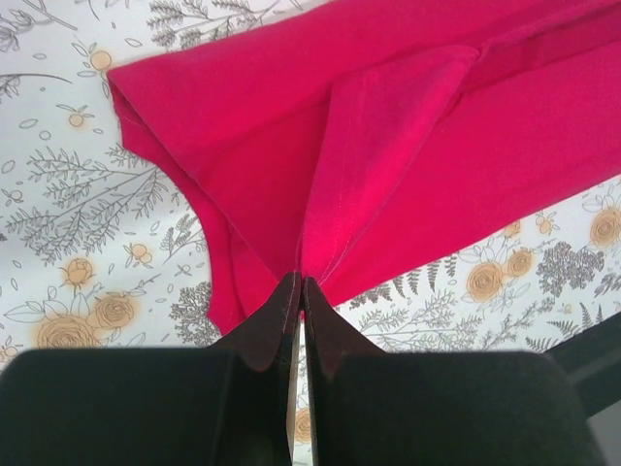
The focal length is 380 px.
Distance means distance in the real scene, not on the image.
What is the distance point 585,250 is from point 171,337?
41.1 centimetres

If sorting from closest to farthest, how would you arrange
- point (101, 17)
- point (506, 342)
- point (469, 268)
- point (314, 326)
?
point (314, 326) → point (101, 17) → point (469, 268) → point (506, 342)

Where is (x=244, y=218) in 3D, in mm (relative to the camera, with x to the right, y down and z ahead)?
(-40, -12, 259)

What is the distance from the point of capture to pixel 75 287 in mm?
278

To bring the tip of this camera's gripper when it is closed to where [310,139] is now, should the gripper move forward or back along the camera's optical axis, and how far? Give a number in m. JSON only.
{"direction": "forward", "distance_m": 0.119}

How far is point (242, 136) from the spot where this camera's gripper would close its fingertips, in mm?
155

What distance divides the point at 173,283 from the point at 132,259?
0.035 metres

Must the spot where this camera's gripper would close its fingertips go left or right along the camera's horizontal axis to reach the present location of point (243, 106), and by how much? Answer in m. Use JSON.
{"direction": "left", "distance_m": 0.040}

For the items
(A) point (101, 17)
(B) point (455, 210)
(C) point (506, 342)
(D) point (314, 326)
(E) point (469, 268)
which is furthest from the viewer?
(C) point (506, 342)

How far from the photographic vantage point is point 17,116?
9.58 inches

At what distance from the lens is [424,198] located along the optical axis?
1.058ft

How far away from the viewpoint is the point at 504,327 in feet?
1.264

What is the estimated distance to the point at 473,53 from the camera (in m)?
0.286

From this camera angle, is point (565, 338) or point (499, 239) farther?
point (565, 338)

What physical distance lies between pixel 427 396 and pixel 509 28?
0.350 m

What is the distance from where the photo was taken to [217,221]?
0.288 m

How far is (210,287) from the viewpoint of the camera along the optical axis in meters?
0.302

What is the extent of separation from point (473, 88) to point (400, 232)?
0.131 meters

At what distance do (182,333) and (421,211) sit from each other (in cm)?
22.2

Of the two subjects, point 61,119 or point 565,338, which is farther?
point 565,338

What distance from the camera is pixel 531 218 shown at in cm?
36.0

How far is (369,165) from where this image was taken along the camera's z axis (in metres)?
0.243

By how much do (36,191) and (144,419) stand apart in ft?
0.939

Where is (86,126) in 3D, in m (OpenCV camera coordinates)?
(-0.146, -0.074, 0.254)

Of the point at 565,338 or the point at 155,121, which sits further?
the point at 565,338

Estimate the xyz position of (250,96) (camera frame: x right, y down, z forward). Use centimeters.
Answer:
(-3.6, -9.6, 26.0)

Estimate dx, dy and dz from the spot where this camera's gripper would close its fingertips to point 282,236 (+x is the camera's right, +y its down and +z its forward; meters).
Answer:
(-0.012, -0.018, 0.100)
